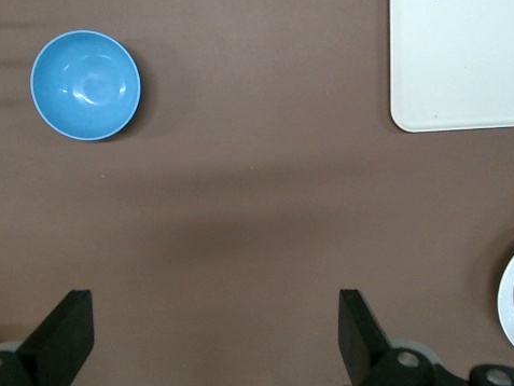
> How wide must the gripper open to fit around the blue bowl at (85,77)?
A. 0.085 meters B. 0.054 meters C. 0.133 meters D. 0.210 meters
C.
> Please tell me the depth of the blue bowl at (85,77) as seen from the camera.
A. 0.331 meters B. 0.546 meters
B.
